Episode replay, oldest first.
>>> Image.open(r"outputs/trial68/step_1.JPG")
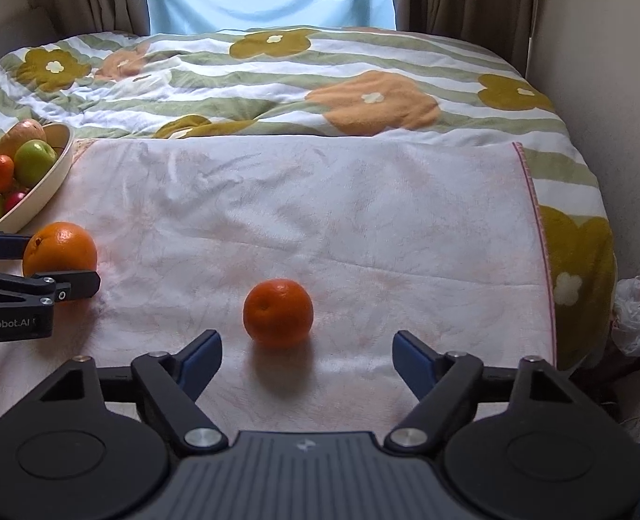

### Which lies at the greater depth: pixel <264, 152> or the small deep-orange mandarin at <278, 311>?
Pixel <264, 152>.

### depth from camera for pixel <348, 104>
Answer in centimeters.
67.3 cm.

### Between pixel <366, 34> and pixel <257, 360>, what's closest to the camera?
Pixel <257, 360>.

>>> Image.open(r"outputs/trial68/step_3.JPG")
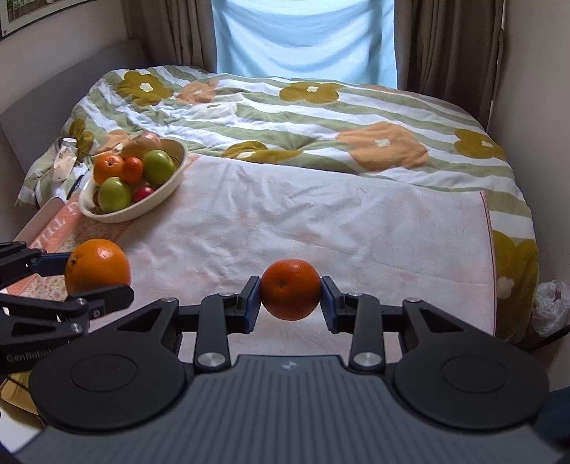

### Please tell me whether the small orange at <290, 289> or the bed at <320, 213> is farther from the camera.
The bed.

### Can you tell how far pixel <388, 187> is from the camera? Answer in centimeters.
33.9 cm.

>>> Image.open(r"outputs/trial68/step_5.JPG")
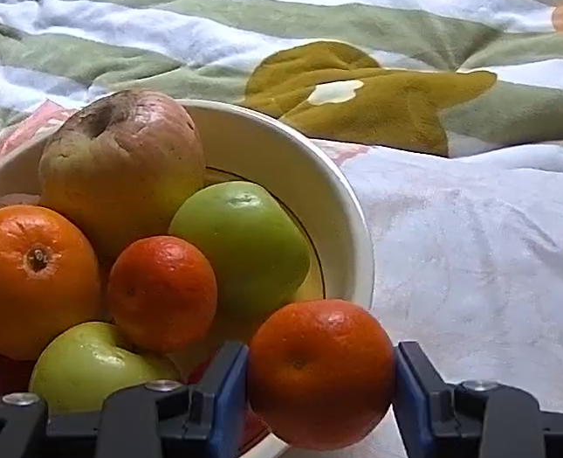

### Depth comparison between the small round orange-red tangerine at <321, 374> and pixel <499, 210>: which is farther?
Pixel <499, 210>.

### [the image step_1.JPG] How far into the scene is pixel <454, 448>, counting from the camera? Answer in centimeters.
5.3 cm.

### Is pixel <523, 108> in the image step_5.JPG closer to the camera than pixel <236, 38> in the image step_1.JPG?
Yes.

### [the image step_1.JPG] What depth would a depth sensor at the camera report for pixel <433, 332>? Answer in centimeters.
18.2 cm.

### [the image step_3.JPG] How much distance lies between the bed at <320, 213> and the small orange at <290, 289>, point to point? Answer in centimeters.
19.5 cm.

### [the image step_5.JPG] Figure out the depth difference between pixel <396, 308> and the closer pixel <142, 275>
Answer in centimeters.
5.2 cm.

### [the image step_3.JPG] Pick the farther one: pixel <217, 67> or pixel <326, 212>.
Pixel <217, 67>.

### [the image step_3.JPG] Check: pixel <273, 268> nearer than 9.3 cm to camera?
No.

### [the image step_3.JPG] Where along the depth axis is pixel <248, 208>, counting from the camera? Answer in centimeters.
32.6 cm.

